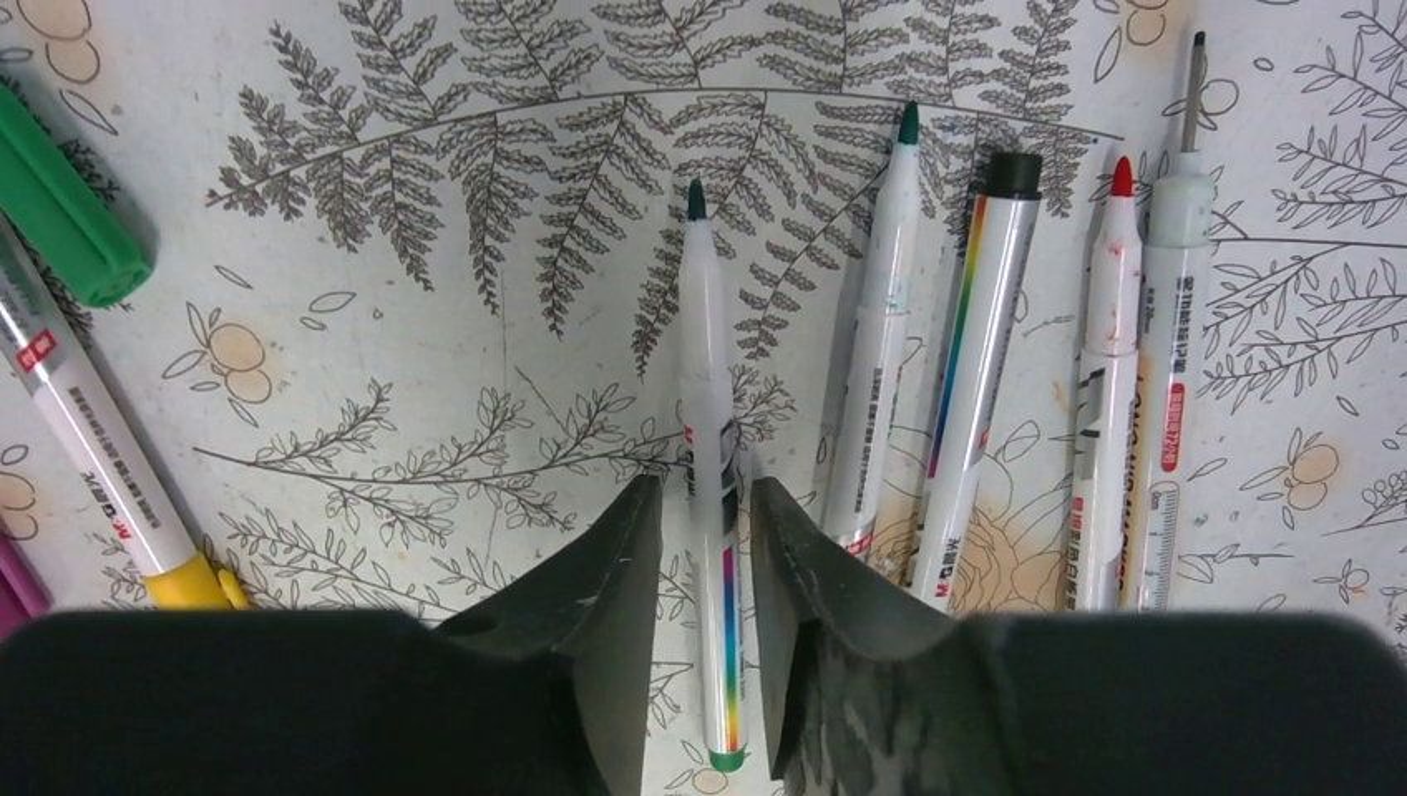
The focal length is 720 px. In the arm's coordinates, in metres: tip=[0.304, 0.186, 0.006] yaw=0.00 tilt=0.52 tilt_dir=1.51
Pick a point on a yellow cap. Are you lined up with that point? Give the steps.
Yellow cap: at (188, 587)
Where the gripper would land: (706, 494)
Gap right in the picture ≈ -0.107 m
Gap up in the picture ≈ -0.015 m
Picture right, in the arm's axes = (cos(yaw), sin(yaw)) = (cos(0.00), sin(0.00)) = (1.000, 0.000)
Picture up, in the arm's axes = (-sin(yaw), cos(yaw)) = (0.000, 1.000)
Move = gap right × picture right + gap up × picture up = -0.107 × (1.000, 0.000) + (-0.015) × (0.000, 1.000) = (-0.107, -0.015) m
New position = tip + move = (0.304, 0.186) + (-0.107, -0.015) = (0.197, 0.171) m
Distance to move = √((-0.107)² + (-0.015)²) = 0.108 m
Lined up (within 0.02 m)? 0.108 ≥ 0.02, so no
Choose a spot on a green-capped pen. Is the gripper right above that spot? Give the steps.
Green-capped pen: at (55, 211)
Where the gripper would land: (706, 494)
Gap right in the picture ≈ -0.107 m
Gap up in the picture ≈ 0.060 m
Picture right, in the arm's axes = (cos(yaw), sin(yaw)) = (cos(0.00), sin(0.00)) = (1.000, 0.000)
Picture up, in the arm's axes = (-sin(yaw), cos(yaw)) = (0.000, 1.000)
Move = gap right × picture right + gap up × picture up = -0.107 × (1.000, 0.000) + 0.060 × (0.000, 1.000) = (-0.107, 0.060) m
New position = tip + move = (0.304, 0.186) + (-0.107, 0.060) = (0.197, 0.246) m
Distance to move = √((-0.107)² + 0.060²) = 0.123 m
Lined up (within 0.02 m)? 0.123 ≥ 0.02, so no
